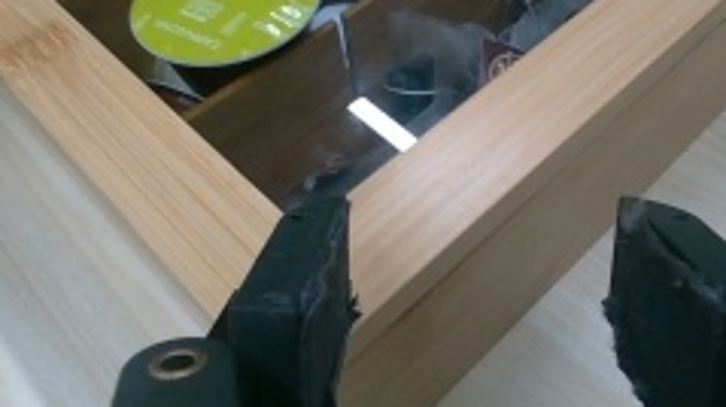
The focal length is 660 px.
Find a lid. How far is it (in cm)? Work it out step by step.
Pixel: (226, 1)
Edges: (132, 4), (317, 4)
Apparent span = 317 - 132 = 185 px
Physical span ~ 5.3 cm
Distance = focal length * physical span / apparent span = 660 * 5.3 / 185 = 18.9 cm
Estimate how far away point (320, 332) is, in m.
0.076
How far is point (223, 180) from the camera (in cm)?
14.1
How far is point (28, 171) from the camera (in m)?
0.257
